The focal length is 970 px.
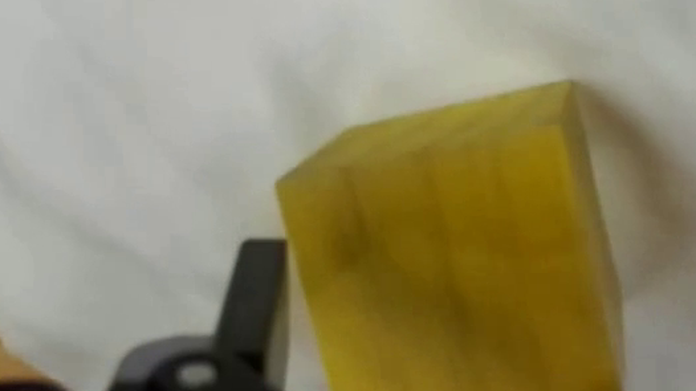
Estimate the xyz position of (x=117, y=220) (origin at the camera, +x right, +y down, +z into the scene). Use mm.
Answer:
(-55, 6, 236)

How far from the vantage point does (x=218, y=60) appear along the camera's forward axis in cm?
21.7

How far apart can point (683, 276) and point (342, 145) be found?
7.6 centimetres

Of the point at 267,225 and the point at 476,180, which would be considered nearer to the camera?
the point at 476,180

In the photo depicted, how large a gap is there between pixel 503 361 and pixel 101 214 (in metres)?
0.115

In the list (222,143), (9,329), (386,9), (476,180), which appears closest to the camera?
(476,180)

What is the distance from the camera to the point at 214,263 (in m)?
0.232

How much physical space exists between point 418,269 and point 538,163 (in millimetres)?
28

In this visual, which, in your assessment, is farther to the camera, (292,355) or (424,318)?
(292,355)

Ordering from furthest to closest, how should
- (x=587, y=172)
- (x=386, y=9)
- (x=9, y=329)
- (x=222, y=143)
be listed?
(x=9, y=329)
(x=222, y=143)
(x=386, y=9)
(x=587, y=172)

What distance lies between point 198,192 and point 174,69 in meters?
0.029

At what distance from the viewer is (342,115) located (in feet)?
0.692

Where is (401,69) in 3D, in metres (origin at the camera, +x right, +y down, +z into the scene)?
(0.011, -0.027, 0.204)

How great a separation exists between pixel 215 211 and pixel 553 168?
0.098 m

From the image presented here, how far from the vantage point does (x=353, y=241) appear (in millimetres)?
166

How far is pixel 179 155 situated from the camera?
0.226 m

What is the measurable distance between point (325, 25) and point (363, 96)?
1.7cm

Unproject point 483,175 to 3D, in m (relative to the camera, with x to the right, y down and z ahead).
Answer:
(0.022, -0.003, 0.156)

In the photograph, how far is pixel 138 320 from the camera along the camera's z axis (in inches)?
9.56

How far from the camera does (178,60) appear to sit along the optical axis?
0.220 metres

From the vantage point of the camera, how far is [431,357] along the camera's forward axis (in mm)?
167

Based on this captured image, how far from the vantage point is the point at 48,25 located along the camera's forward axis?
0.738ft
